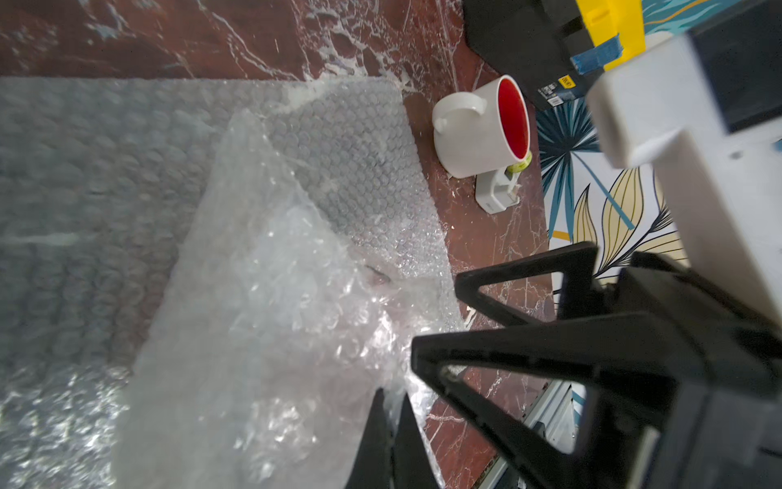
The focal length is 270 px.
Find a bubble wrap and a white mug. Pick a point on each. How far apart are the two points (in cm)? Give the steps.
Bubble wrap: at (107, 146), depth ≈ 13.3 cm
White mug: at (482, 121), depth ≈ 27.3 cm
Gap in the image plane ≈ 24.0 cm
Depth gap = 27.3 - 13.3 = 14.0 cm
Total distance = √(gap in the image plane² + depth gap²) = √(24.0² + 14.0²) = 27.8 cm
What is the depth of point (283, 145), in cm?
19.5
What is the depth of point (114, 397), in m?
0.128
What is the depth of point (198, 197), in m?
0.158
